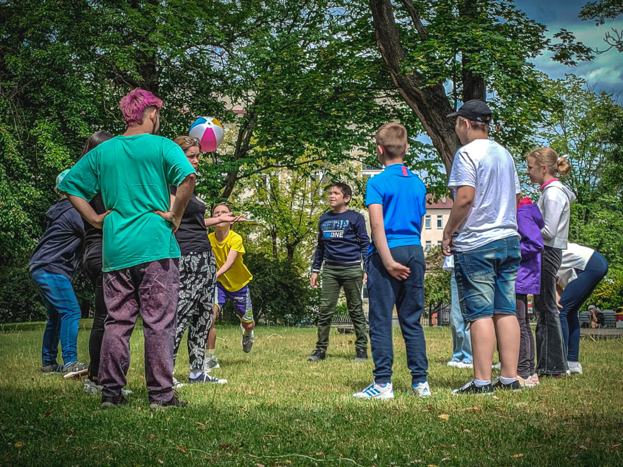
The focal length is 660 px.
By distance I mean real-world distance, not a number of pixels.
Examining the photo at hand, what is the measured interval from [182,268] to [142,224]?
152 cm

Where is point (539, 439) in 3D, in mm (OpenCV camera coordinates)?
(1326, 1202, 3850)

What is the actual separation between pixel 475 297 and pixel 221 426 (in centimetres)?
232

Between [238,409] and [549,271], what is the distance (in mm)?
3569

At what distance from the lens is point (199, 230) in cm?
657

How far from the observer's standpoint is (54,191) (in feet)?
64.9

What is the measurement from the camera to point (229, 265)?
796 cm

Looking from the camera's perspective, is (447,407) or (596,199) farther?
(596,199)

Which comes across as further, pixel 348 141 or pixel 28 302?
pixel 28 302

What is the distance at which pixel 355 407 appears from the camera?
16.1ft

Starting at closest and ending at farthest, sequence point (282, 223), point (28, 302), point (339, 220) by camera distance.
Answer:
1. point (339, 220)
2. point (28, 302)
3. point (282, 223)

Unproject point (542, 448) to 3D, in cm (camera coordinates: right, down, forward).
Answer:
(127, 118, 364)

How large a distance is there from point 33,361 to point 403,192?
5.99 metres

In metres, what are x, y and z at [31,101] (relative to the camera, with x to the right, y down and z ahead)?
(-8.15, -3.84, 19.34)

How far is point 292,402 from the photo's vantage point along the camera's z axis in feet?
17.5

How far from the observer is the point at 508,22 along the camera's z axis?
52.6ft

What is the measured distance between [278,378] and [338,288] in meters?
2.80

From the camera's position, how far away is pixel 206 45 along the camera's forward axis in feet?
73.6

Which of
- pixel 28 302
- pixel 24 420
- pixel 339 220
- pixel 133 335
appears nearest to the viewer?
pixel 24 420

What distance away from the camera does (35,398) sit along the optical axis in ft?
17.6

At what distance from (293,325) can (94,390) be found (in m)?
17.4

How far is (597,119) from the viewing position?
41.0m

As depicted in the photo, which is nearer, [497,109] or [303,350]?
[303,350]
